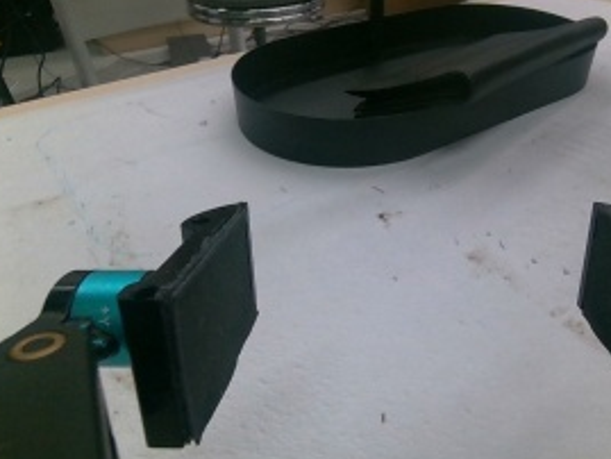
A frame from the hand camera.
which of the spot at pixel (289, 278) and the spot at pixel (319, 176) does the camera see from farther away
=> The spot at pixel (319, 176), by depth.
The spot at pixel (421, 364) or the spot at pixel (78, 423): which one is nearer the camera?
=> Pretty sure it's the spot at pixel (78, 423).
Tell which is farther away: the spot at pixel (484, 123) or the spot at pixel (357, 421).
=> the spot at pixel (484, 123)
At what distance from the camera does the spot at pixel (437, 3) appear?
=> Maybe 247.9cm.
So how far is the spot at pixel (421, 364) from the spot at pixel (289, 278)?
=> It's about 6.9cm.
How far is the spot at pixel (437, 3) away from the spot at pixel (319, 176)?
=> Close to 257.1cm.
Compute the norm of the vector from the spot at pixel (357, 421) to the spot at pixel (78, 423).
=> roughly 11.8cm
